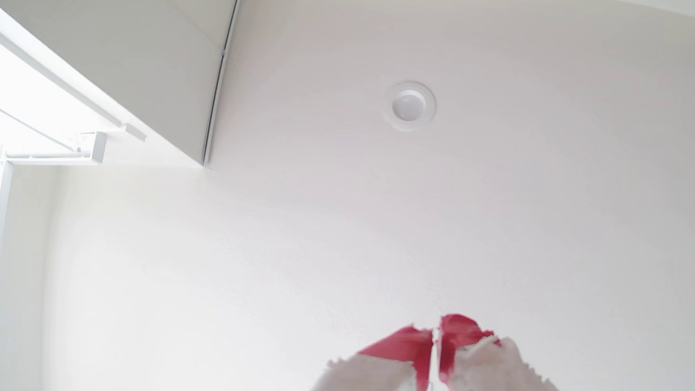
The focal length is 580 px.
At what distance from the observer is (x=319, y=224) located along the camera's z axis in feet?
3.64

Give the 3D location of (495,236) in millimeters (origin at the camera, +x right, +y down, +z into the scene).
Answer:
(274, 76, 1045)

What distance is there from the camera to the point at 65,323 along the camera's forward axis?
1.20m

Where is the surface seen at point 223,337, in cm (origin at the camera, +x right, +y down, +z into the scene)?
(-25.4, 28.5, 111.0)

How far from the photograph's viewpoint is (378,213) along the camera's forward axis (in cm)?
109.2

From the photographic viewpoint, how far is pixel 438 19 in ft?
3.76

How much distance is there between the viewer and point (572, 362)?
974 mm

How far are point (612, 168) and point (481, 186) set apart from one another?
0.27 metres

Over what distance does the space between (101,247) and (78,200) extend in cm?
14.1

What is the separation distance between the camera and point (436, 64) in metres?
1.13

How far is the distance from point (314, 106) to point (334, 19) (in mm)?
203

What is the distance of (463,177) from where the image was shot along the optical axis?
1075 mm

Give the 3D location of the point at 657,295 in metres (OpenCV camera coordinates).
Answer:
(0.599, 0.191, 0.966)

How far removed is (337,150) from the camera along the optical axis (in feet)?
3.71

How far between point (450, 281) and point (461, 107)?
339mm

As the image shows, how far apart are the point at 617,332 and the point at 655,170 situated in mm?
335

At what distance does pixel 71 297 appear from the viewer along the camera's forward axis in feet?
3.95

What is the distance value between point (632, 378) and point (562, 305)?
216 mm
